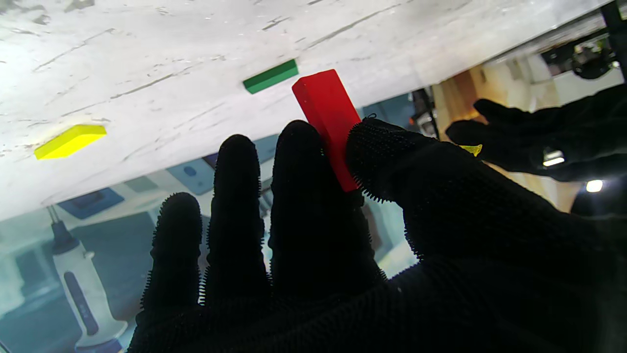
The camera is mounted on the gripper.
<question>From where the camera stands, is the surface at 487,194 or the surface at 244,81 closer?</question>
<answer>In the comparison between the surface at 487,194 and the surface at 244,81, the closer to the camera is the surface at 487,194.</answer>
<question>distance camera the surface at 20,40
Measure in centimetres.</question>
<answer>From where the picture was taken, the surface at 20,40 is about 8.8 centimetres away.</answer>
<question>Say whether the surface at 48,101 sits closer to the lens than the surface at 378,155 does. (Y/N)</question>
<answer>N</answer>
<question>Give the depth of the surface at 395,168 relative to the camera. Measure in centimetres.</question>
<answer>In camera coordinates, the surface at 395,168 has a depth of 7.7 centimetres.</answer>
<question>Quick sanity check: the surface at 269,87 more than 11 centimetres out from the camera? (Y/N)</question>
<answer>Y</answer>
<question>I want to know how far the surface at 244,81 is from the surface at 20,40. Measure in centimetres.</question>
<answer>The estimated distance from the surface at 20,40 to the surface at 244,81 is 12.6 centimetres.</answer>
